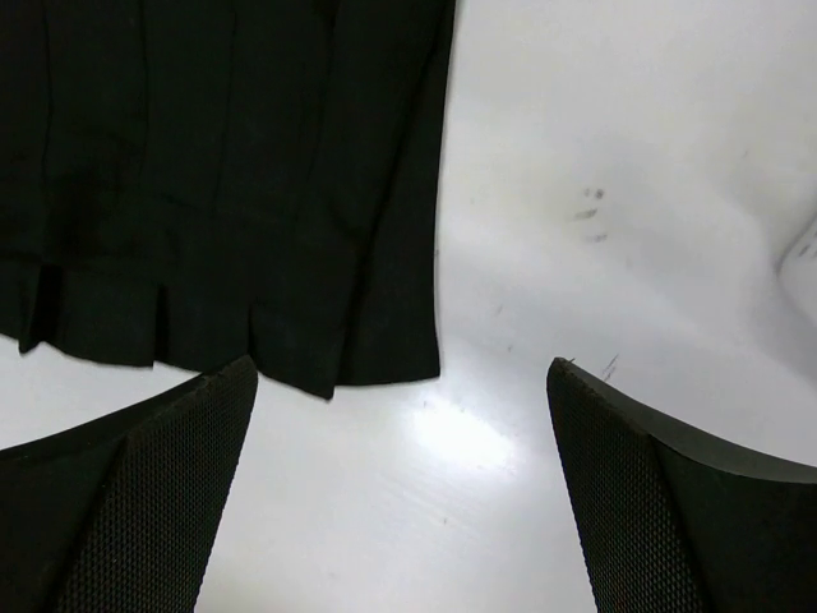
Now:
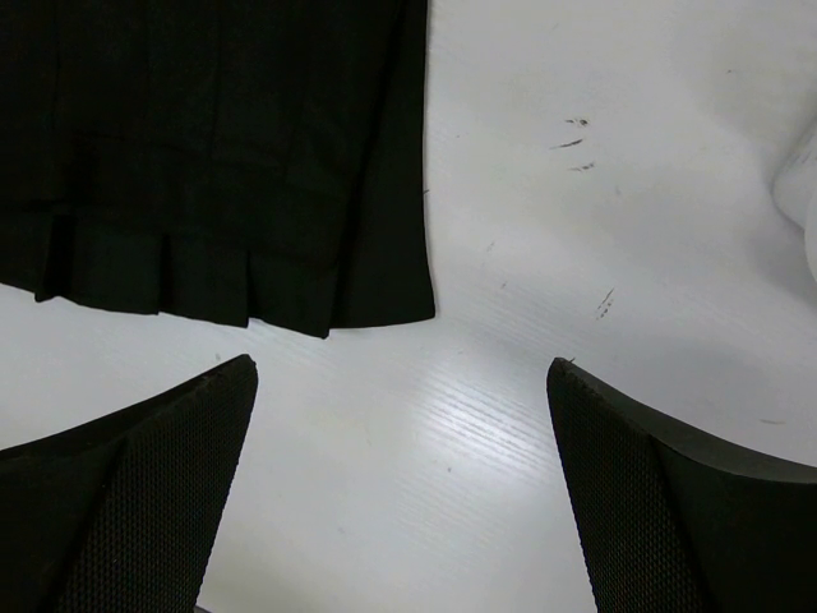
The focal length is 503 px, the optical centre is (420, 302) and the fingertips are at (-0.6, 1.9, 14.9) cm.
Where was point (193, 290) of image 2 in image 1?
[191, 343]
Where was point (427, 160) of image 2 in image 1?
[438, 222]
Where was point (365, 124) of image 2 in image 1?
[379, 186]
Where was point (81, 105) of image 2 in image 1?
[74, 153]
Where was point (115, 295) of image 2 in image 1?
[106, 347]
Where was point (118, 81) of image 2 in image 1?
[115, 130]
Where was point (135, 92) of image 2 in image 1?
[134, 142]
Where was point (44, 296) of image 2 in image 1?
[29, 346]
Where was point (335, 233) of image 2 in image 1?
[343, 293]
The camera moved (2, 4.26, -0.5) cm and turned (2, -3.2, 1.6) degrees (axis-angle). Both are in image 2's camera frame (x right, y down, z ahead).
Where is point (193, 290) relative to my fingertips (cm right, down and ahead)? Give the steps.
Match in image 1: (191, 343)
Lens distortion: small
Without the rotation = (191, 343) rotated by (-2, 3.2, -1.6) degrees = (225, 365)
Shift in y = 365 - 290 = 75 px
Pixels from centre = 365 - 302 = 63 px
Depth = (focal length * move down - pixels from centre * move ahead) / shift = (503 * 4.26 - 63 * (-0.5)) / 75 = (2142.78 - (-31.5)) / 75 = 2174.28 / 75 = 29.0 cm
Right of the camera = (x - centre x) * depth / focal length = (193 - 420) * 29.0 / 503 = -13.1 cm
Down from the camera = (y - centre y) * depth / focal length = (290 - 302) * 29.0 / 503 = -0.7 cm
Offset = (right, down, depth) - fingertips = (-13.1, -0.7, 29.0) - (-0.6, 1.9, 14.9) = (-12.5, -2.6, 14.1) cm
Between the fingers? no
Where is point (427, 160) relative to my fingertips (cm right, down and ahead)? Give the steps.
Match in image 1: (438, 222)
Lens distortion: small
Without the rotation = (438, 222) rotated by (-2, 3.2, -1.6) degrees = (464, 239)
Shift in y = 239 - 160 = 79 px
Pixels from centre = 239 - 302 = -63 px
Depth = (focal length * move down - pixels from centre * move ahead) / shift = (503 * 4.26 - (-63) * (-0.5)) / 79 = (2142.78 - 31.5) / 79 = 2111.28 / 79 = 26.7 cm
Right of the camera = (x - centre x) * depth / focal length = (427 - 420) * 26.7 / 503 = 0.4 cm
Down from the camera = (y - centre y) * depth / focal length = (160 - 302) * 26.7 / 503 = -7.5 cm
Offset = (right, down, depth) - fingertips = (0.4, -7.5, 26.7) - (-0.6, 1.9, 14.9) = (1.0, -9.4, 11.8) cm
Between the fingers? no
